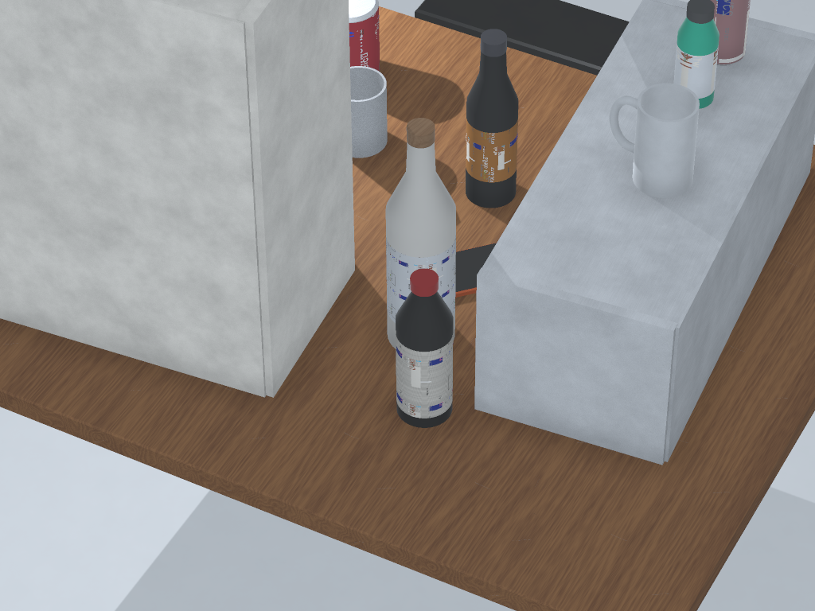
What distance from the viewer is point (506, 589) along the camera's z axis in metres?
2.839

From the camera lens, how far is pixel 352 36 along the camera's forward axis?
3371 millimetres

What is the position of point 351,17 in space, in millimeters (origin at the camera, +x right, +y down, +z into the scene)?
(-68, -349, 3357)

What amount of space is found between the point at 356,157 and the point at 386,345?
0.327 meters

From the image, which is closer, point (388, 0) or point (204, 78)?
point (204, 78)

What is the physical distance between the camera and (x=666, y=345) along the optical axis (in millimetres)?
2844

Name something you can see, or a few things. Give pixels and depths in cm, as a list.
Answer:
- bottle [424, 354]: 292.8 cm

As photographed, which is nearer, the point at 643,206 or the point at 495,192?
the point at 643,206

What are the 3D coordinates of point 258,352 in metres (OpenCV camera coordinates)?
(-0.161, 0.051, 2.996)

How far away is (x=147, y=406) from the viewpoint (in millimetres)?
3030

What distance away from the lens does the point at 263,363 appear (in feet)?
9.857

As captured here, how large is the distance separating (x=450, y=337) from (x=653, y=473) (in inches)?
10.29

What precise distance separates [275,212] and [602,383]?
0.389 m

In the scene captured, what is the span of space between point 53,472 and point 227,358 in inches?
49.20

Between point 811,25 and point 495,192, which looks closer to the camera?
point 495,192

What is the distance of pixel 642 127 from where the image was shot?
292.9 centimetres

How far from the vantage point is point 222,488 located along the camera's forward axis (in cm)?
296.6

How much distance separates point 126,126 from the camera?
9.341ft
